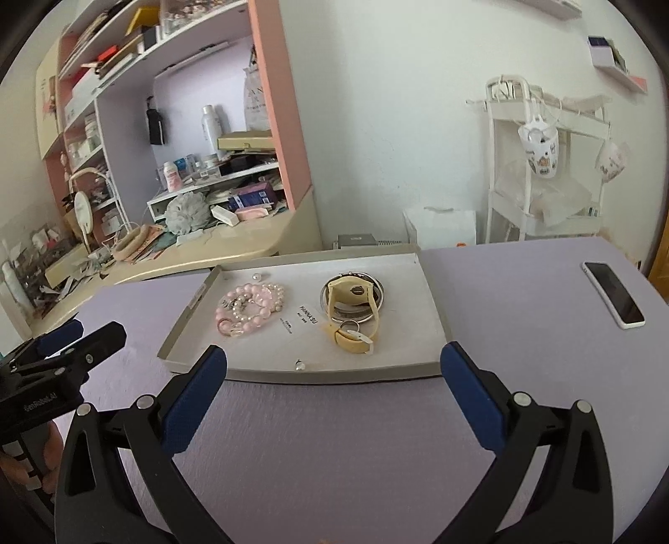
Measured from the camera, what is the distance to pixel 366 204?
84.4cm

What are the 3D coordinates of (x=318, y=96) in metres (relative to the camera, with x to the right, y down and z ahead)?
(-0.047, -0.532, 0.651)

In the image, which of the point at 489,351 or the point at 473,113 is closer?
the point at 489,351

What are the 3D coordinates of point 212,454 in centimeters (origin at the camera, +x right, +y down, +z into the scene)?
(-10.1, 15.2, 15.7)

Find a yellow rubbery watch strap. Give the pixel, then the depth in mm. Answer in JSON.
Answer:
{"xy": [351, 342], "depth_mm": 223}

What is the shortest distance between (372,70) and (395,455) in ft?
2.80

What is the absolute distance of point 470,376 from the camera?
0.08 metres

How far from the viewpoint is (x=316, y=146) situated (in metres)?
0.75

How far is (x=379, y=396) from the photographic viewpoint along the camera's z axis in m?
0.19

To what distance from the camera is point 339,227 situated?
2.956 ft

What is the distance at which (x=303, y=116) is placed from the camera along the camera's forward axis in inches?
27.28

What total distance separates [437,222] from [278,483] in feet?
2.65

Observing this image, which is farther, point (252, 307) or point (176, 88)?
point (176, 88)

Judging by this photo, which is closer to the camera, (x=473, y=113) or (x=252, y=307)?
(x=252, y=307)

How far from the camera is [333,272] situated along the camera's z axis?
0.34m

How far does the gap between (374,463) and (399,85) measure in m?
0.85

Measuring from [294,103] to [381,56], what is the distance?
30.4 cm

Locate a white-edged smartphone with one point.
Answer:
(614, 293)

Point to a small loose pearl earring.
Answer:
(300, 365)

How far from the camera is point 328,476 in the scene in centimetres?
14.1
